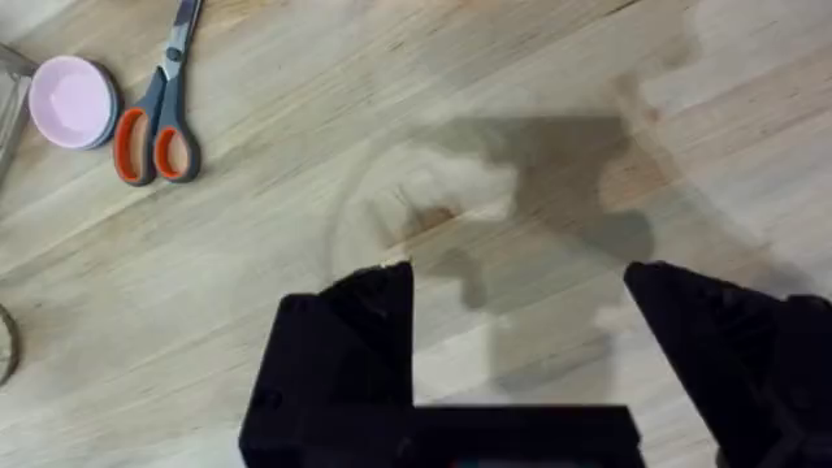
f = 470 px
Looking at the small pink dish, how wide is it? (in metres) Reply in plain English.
From the image, the width of the small pink dish is estimated at 0.086 metres.

